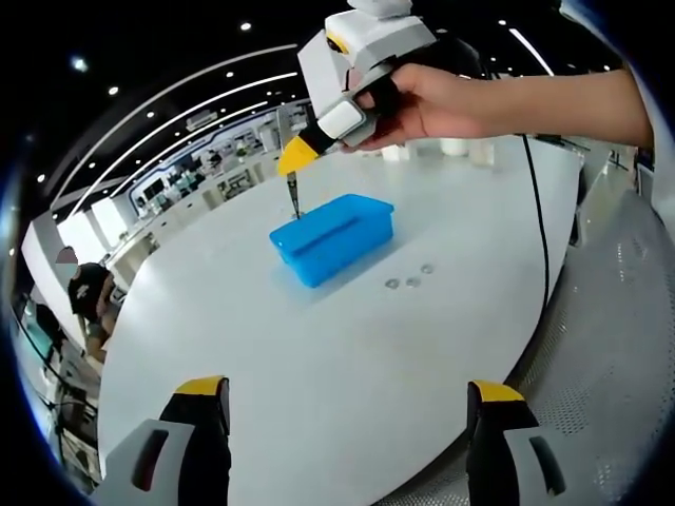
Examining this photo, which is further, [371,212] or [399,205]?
[399,205]

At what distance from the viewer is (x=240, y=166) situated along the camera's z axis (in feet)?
7.49

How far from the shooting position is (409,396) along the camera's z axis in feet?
0.54

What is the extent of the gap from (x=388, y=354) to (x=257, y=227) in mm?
467

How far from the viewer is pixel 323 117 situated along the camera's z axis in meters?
0.14

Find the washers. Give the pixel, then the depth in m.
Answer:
(410, 280), 0.266 m

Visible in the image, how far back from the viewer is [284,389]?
0.640 ft

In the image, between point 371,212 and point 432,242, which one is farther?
point 371,212

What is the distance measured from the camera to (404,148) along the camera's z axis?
660mm

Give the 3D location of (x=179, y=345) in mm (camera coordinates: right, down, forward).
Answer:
(-279, 121, 272)

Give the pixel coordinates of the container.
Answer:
[332,237]

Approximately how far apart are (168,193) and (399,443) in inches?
206.89

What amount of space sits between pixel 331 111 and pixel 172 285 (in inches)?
22.09

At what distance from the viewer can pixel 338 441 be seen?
0.15 metres

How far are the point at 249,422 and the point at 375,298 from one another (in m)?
0.20

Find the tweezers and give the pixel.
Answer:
(293,194)

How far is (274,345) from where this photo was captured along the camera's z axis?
24.0 cm

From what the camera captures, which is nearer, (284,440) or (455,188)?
(284,440)

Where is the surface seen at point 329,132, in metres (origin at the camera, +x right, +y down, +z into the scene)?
(-0.015, -0.106, 0.144)

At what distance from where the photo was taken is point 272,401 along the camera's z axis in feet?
0.61
